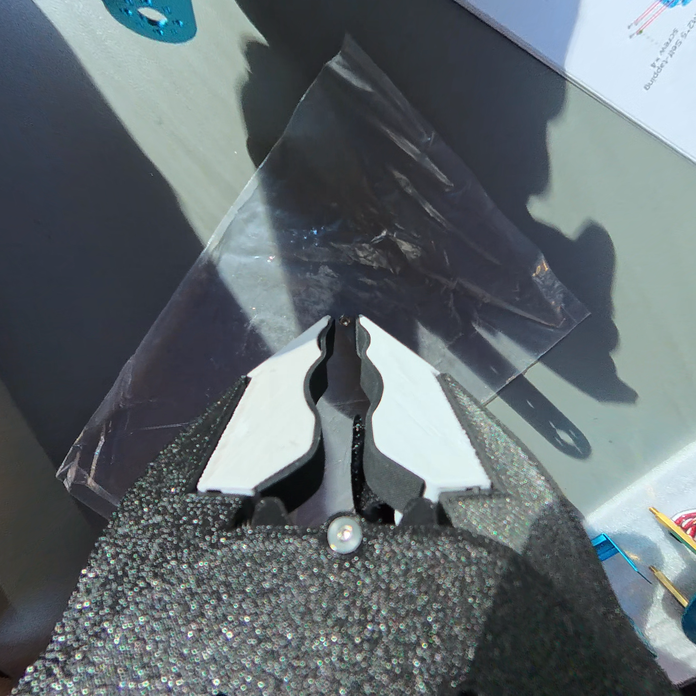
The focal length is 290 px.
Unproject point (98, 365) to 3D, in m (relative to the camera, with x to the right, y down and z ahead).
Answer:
(-0.142, 0.010, 0.166)

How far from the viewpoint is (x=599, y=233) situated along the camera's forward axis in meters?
0.143

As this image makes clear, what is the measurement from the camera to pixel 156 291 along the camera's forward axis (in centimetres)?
15.2

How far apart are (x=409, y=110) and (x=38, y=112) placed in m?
0.156

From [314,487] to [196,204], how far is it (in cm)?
13.5

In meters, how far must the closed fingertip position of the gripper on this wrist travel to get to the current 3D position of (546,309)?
0.108

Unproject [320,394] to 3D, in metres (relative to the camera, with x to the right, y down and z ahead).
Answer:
(-0.010, 0.017, 0.108)

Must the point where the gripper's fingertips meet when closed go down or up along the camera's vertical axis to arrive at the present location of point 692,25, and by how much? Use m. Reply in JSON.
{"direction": "up", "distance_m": 0.110}

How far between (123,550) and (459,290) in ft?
0.512

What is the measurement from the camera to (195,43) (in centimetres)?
11.5

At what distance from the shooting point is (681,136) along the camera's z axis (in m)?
0.128

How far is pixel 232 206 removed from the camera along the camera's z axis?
137mm

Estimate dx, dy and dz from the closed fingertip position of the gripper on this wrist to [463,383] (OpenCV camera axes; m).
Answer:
(0.069, 0.036, 0.022)

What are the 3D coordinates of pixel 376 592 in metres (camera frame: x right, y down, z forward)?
(0.004, 0.037, 0.045)

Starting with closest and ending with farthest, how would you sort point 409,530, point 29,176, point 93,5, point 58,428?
point 409,530, point 93,5, point 29,176, point 58,428

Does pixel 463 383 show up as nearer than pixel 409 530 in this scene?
No

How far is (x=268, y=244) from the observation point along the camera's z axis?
144 mm

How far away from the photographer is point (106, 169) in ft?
0.430

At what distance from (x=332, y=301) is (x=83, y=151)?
0.416 ft

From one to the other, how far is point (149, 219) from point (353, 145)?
0.332 feet

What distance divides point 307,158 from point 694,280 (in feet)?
0.672

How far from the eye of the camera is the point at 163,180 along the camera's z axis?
0.437 feet

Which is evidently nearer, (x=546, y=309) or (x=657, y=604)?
(x=546, y=309)

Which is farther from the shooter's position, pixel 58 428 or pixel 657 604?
pixel 657 604

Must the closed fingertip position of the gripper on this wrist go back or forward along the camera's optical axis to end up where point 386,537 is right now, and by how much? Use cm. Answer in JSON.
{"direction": "back", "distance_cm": 10.1}

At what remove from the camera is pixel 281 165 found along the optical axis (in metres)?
0.131

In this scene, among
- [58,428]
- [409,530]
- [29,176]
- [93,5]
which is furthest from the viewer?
[58,428]
